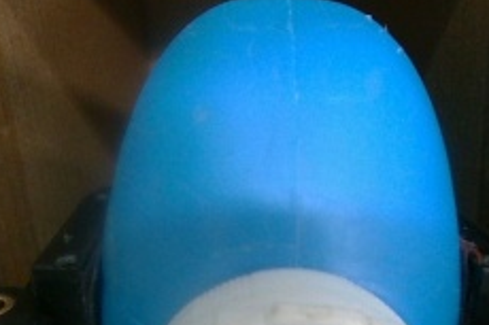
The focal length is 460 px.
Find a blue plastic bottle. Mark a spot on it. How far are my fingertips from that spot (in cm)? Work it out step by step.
Where the fingertips would meet: pixel (252, 218), depth ≈ 11.4 cm
Blue plastic bottle: pixel (283, 170), depth ≈ 6.9 cm
Ahead = object depth − fingertip depth = 6.9 − 11.4 = -4.5 cm
Right of the fingertips ≈ 0.1 cm
Down from the fingertips ≈ -1.0 cm
Straight-line distance = √(ahead² + right² + down²) = √((-4.5)² + 0.1² + (-1.0)²) = 4.6 cm
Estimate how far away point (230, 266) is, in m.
0.070
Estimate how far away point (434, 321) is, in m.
0.074
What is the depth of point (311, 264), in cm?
6.8
